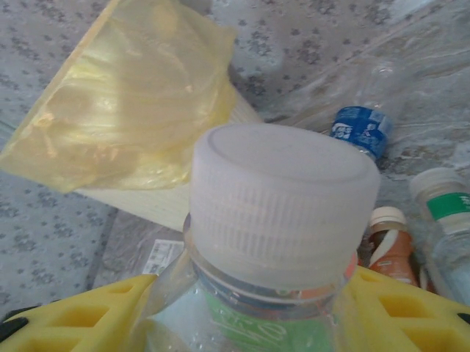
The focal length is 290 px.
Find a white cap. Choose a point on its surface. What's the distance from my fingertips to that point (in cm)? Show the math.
Where the fingertips would meet: pixel (239, 284), depth ≈ 9.3 cm
White cap: pixel (283, 196), depth ≈ 5.4 cm
Forward = object depth − fingertip depth = 5.4 − 9.3 = -3.9 cm
Right of the fingertips ≈ 0.8 cm
Down from the fingertips ≈ -3.2 cm
Total distance = √(forward² + right² + down²) = √((-3.9)² + 0.8² + (-3.2)²) = 5.1 cm
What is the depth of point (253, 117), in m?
0.402
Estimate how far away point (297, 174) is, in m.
0.058
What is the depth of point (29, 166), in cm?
26.8
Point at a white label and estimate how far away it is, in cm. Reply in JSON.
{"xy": [165, 251], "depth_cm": 45.5}
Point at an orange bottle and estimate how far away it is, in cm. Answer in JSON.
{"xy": [391, 238], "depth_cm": 25.8}
